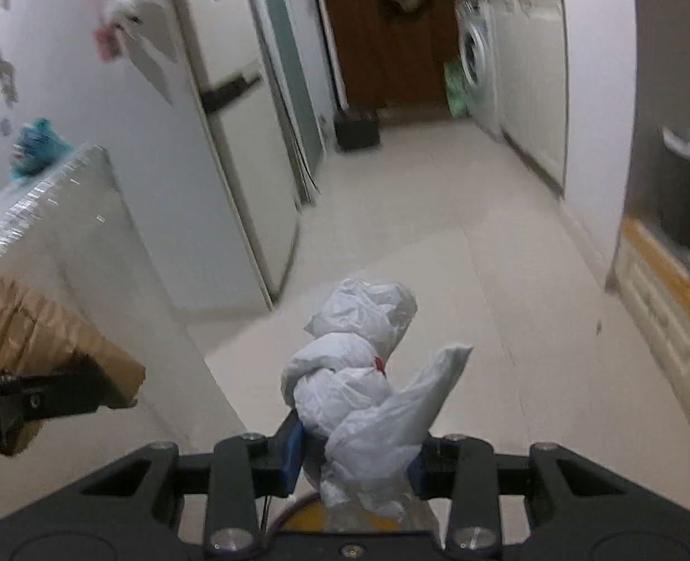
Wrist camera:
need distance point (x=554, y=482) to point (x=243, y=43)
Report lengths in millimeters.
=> 1443
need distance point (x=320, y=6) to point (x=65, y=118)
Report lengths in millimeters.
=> 2075
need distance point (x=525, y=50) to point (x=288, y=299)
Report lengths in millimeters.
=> 1435
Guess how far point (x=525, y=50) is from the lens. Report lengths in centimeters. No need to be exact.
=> 147
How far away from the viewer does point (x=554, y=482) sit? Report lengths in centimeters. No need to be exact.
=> 7
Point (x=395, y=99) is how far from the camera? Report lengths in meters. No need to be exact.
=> 2.87
